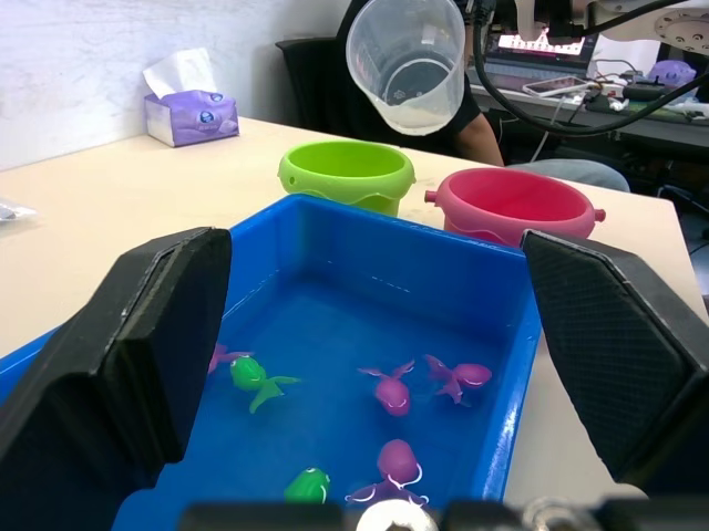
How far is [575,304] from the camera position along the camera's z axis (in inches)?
3.07

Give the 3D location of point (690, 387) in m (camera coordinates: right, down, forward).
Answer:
(0.044, 0.016, 0.056)

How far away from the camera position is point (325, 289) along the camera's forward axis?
0.35 meters

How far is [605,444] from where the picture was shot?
0.231 ft

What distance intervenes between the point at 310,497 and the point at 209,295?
0.469 ft

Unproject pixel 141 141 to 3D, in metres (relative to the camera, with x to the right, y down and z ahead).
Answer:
(-0.353, -0.206, 0.718)

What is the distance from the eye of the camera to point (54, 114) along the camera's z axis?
627mm

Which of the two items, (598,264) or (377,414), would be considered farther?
(377,414)

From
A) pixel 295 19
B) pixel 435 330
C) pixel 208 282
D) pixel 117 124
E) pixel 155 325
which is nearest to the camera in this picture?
pixel 155 325

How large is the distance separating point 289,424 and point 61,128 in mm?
637

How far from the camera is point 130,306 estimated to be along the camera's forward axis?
62mm

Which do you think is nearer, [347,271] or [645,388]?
[645,388]

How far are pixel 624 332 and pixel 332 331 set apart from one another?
258 mm

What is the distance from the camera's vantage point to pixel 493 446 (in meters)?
0.17

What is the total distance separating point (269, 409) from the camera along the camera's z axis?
246 mm

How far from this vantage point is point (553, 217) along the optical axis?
36.3 centimetres

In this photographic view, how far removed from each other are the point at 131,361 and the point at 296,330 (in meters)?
0.26
